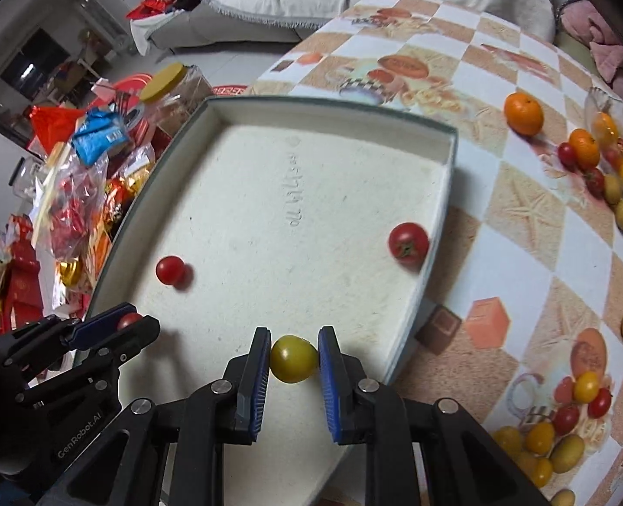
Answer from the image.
The surface at x=416, y=347 appears at a camera distance of 136 millimetres.
Looking at the surface at x=145, y=199 and the surface at x=397, y=330, what sits nearer the lens is the surface at x=397, y=330.
In camera coordinates, the surface at x=516, y=285 has a depth of 130 millimetres.
The actual distance between the surface at x=295, y=67 and the surface at x=421, y=188 is close to 202 millimetres.
